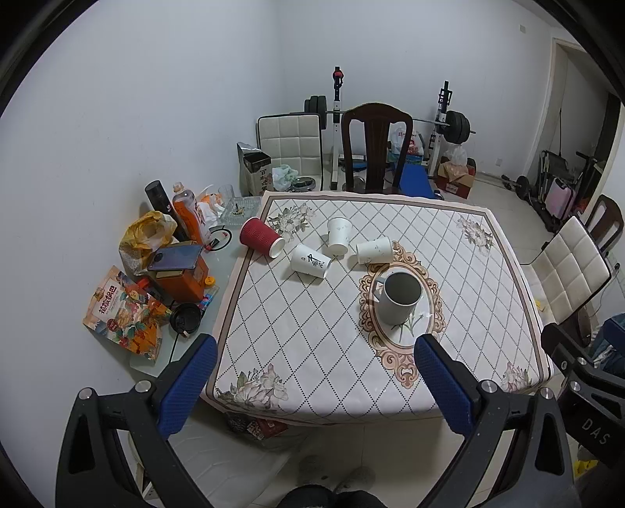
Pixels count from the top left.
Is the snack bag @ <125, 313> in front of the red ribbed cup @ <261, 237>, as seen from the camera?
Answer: Yes.
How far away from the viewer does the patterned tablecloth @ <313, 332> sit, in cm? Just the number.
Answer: 51.9
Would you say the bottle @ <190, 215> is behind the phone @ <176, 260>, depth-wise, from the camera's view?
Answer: Yes.
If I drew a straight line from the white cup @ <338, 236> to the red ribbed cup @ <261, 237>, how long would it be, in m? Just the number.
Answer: 0.205
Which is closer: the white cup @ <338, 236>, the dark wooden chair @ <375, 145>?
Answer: white cup
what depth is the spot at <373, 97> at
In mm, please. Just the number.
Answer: 1876
